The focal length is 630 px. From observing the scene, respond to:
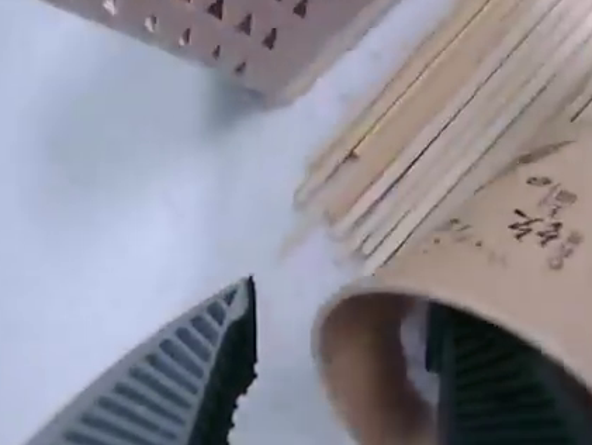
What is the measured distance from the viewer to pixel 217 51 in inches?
8.53

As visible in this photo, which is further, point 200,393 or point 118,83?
point 118,83

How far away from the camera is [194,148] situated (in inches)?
11.05

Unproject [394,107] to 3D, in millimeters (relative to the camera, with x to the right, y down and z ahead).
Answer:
(36, -42, 228)

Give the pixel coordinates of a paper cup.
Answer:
(575, 230)

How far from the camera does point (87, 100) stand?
1.047ft

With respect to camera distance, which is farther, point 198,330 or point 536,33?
point 536,33

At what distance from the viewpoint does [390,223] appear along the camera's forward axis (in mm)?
227

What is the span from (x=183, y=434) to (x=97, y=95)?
25.6 cm

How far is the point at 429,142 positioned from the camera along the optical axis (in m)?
0.220

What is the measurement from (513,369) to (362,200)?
0.134 m

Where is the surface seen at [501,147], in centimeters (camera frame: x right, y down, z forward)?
(6.7, -2.5, 20.8)

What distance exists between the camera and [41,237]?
330 millimetres

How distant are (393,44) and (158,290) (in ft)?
0.484

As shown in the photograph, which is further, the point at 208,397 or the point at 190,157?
the point at 190,157

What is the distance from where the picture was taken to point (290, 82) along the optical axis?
25.2 cm

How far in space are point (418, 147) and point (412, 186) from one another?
0.046 feet

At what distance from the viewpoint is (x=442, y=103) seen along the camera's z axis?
0.718 ft
